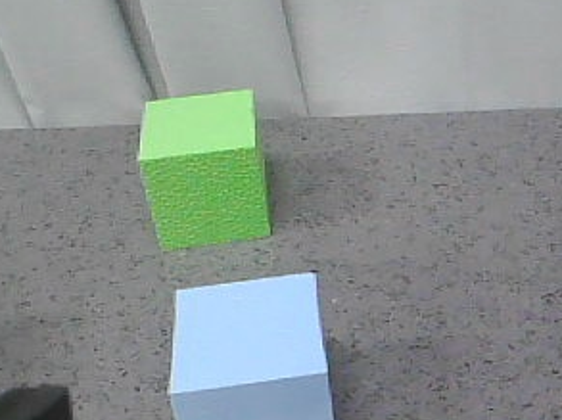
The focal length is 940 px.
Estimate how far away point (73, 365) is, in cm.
45.2
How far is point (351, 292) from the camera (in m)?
0.482
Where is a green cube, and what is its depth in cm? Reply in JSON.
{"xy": [200, 152], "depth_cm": 48.4}
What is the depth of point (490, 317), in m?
0.460
